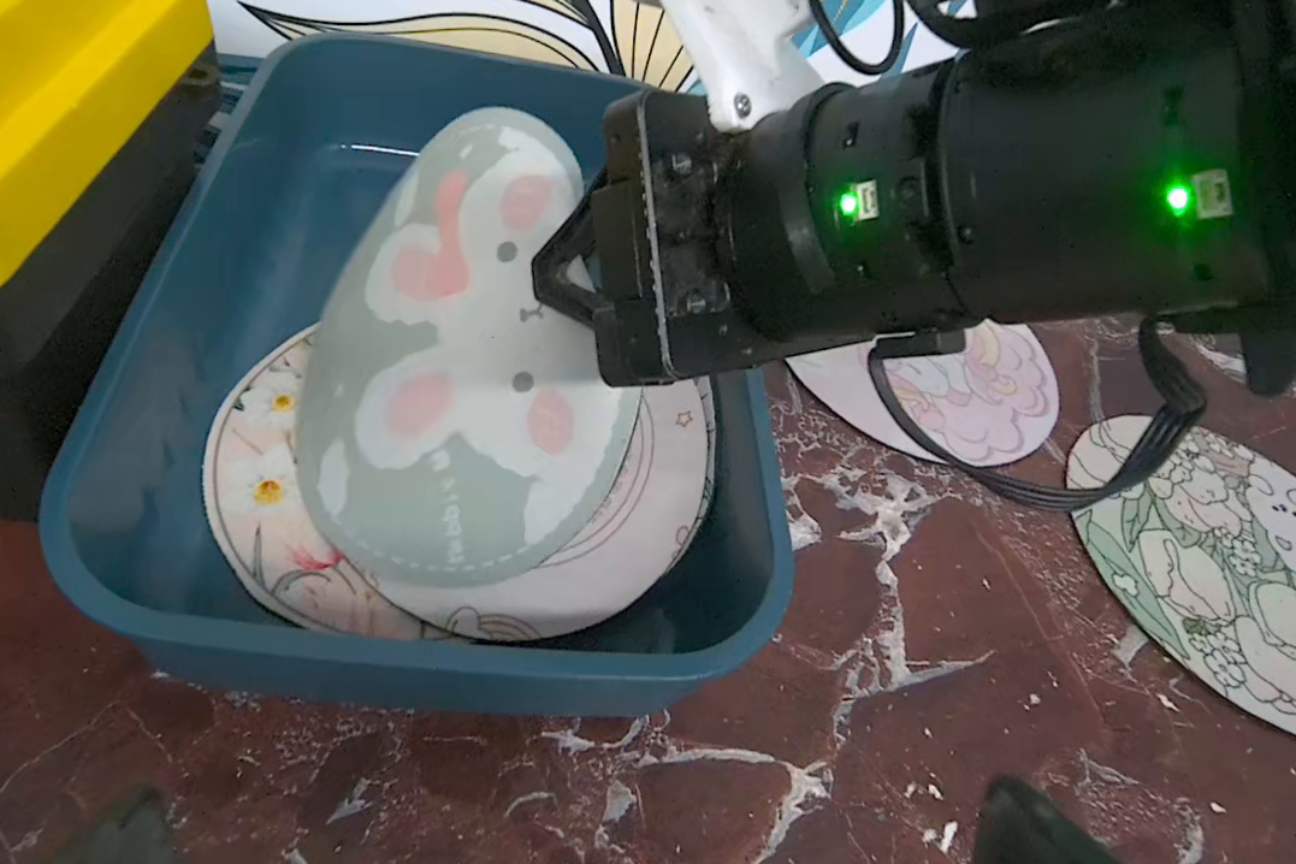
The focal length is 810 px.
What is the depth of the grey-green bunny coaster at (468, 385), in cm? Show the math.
Actual size ≈ 15.0 cm
Opposite edges: (401, 179), (505, 576)
Size in the image = sqrt((505 - 401)^2 + (576 - 179)^2) = 410 px
Distance = focal length * actual size / size in the image = 810 * 15.0 / 410 = 29.6 cm
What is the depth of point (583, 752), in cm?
29.9
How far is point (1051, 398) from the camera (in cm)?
47.5
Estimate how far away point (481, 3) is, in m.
0.49
